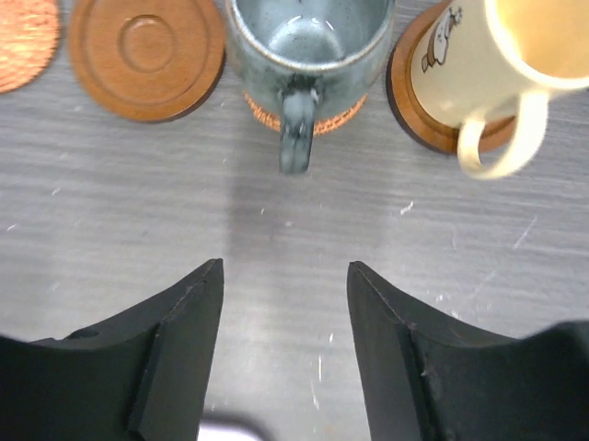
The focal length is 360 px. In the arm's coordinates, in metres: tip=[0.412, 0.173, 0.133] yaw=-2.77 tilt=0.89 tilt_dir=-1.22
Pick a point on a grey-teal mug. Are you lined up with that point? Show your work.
Grey-teal mug: at (282, 40)
Going straight down, the gripper lands at: (284, 251)
Gap right in the image ~ 0.000 m
Gap up in the image ~ 0.150 m
Image right, in the arm's axes = (cos(yaw), sin(yaw)) = (cos(-2.77), sin(-2.77)) = (-0.932, -0.363)
Image up, in the arm's axes = (-sin(yaw), cos(yaw)) = (0.363, -0.932)
Move = gap right * image right + gap up * image up = 0.000 * (-0.932, -0.363) + 0.150 * (0.363, -0.932) = (0.054, -0.140) m
New position = tip + move = (0.412, 0.173) + (0.054, -0.140) = (0.466, 0.033) m
Distance to move = sqrt(0.054**2 + (-0.140)**2) = 0.150 m
Lined up (within 0.02 m)? 0.150 >= 0.02, so no
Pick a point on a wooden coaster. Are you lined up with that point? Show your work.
Wooden coaster: at (148, 59)
Going straight down, the gripper lands at: (284, 251)
Gap right in the image ~ -0.096 m
Gap up in the image ~ 0.138 m
Image right, in the arm's axes = (cos(yaw), sin(yaw)) = (cos(-2.77), sin(-2.77)) = (-0.932, -0.363)
Image up, in the arm's axes = (-sin(yaw), cos(yaw)) = (0.363, -0.932)
Move = gap right * image right + gap up * image up = -0.096 * (-0.932, -0.363) + 0.138 * (0.363, -0.932) = (0.140, -0.094) m
New position = tip + move = (0.412, 0.173) + (0.140, -0.094) = (0.552, 0.079) m
Distance to move = sqrt(0.140**2 + (-0.094)**2) = 0.169 m
Lined up (within 0.02 m)? 0.169 >= 0.02, so no
